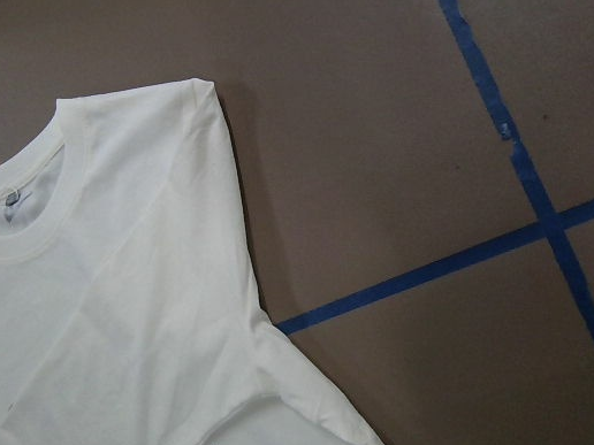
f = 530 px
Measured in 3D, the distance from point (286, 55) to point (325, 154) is 7.4 centimeters.
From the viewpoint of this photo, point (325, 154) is 35.2 centimeters away.
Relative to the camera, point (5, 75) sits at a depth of 46.9 centimeters.
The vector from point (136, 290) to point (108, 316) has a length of 3.6 centimeters.
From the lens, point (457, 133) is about 31.7 centimeters away.
